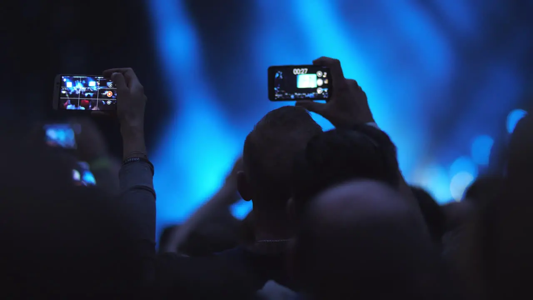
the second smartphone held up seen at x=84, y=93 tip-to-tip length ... 15.2cm.
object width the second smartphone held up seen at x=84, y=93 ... 8.5cm.
